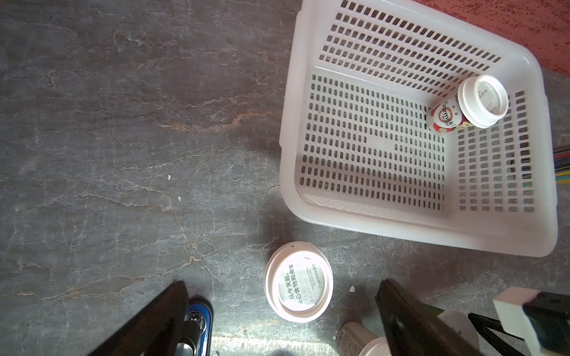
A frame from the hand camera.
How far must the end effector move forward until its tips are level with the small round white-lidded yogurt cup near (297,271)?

3.3 in.

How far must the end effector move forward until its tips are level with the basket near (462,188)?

8.9 in.

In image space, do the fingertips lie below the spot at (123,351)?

Nope.

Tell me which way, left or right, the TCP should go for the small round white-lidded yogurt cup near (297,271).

Right.

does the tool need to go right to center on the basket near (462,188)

Yep.

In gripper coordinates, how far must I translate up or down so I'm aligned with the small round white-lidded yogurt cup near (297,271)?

3.6 in down.

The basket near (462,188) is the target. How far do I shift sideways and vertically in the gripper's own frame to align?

11.7 in right / 3.1 in down.

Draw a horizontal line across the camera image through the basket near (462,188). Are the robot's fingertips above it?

Nope.

